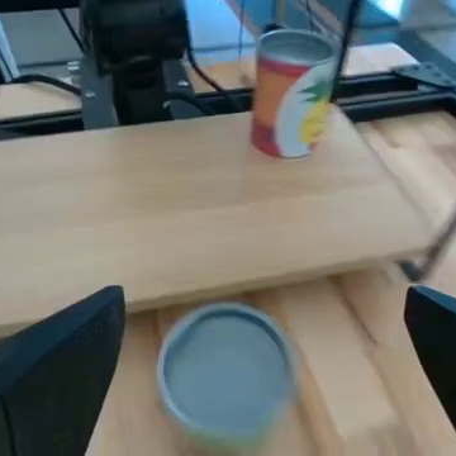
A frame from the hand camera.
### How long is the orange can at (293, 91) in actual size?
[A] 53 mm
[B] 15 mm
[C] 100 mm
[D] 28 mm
C

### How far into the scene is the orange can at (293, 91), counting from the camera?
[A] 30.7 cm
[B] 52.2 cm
A

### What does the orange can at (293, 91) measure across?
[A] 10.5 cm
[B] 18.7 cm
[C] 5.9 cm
C

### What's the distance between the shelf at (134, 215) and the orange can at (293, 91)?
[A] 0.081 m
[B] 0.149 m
B

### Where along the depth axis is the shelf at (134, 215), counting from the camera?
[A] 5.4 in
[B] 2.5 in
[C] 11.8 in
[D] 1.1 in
C

